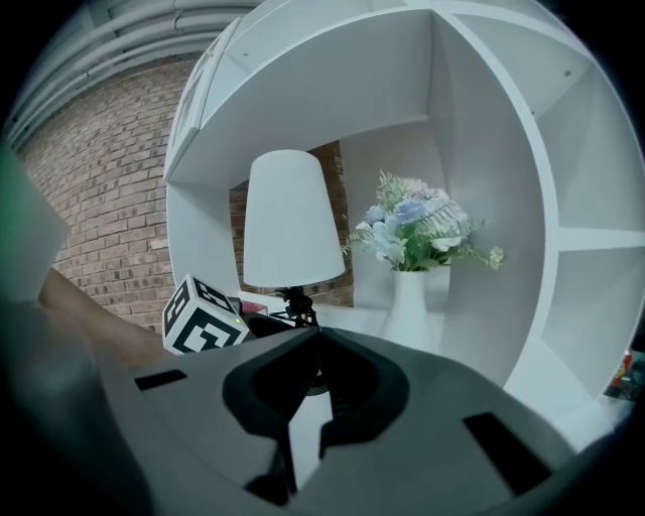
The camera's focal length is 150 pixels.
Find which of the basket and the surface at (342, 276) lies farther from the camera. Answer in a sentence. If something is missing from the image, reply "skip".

skip

Looking at this photo, what's the depth of the lamp? Answer in a sentence. If something is missing from the image, reply "skip".

The lamp appears at a camera distance of 166 mm.

What distance is there between the surface at (282, 206) and the surface at (363, 232)? Answer in a sentence.

The actual distance between the surface at (282, 206) and the surface at (363, 232) is close to 115 mm.

Estimate how far from the lens the surface at (283, 192) is. Answer in a sentence.

The camera is separated from the surface at (283, 192) by 166 mm.

